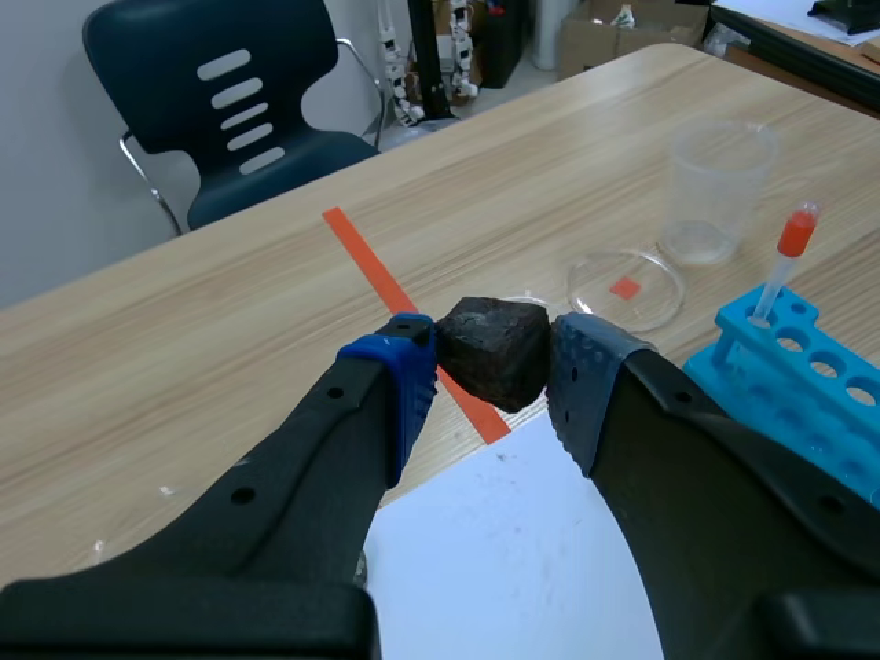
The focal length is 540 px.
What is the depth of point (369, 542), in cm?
33.7
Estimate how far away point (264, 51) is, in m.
1.031
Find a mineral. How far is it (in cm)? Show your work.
Pixel: (486, 341)
Opposite edges: (436, 352), (549, 357)
Size in the image = √((549 - 436)² + (357 - 352)²) = 113 px
Physical size ≈ 2.9 cm
Distance from the camera = focal length × physical size / size in the image = 540 × 2.9 / 113 = 13.9 cm
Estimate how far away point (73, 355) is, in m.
0.472
